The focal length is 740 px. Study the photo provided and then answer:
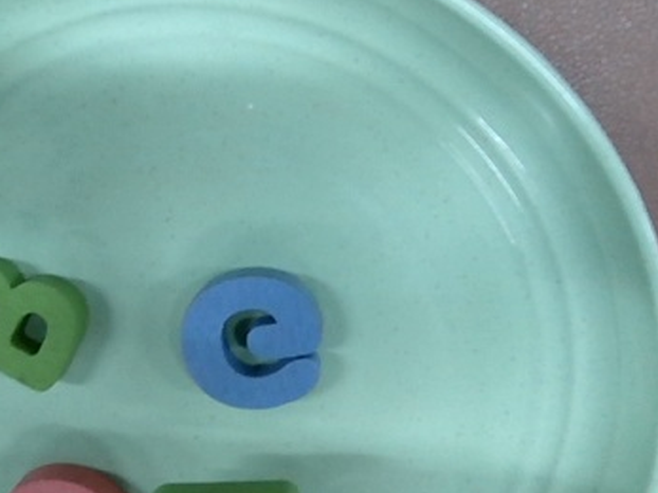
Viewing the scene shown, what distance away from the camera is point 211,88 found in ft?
0.503

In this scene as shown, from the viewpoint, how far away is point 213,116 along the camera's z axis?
0.509ft

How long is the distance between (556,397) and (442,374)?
0.025m

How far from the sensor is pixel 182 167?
6.20 inches

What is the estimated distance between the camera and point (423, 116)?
0.501ft

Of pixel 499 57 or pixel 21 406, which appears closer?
pixel 499 57

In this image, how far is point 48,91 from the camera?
15.2 centimetres

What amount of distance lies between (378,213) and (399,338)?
2.9 cm

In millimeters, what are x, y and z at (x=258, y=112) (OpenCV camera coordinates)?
(-15, -28, 155)

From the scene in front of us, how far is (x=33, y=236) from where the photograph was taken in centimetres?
16.0

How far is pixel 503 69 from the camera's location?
0.138m

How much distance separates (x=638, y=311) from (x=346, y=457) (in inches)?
2.82

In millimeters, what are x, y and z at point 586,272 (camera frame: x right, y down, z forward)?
(52, 5, 153)

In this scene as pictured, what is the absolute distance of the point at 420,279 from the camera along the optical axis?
0.537 feet

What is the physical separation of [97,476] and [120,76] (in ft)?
0.307

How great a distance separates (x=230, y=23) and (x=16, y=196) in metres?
0.060

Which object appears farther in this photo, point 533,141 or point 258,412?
point 258,412

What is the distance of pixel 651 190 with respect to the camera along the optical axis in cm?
16.5

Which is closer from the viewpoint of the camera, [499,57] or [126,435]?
[499,57]

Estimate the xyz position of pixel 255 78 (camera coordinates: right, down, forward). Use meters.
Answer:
(-0.016, -0.035, 0.153)
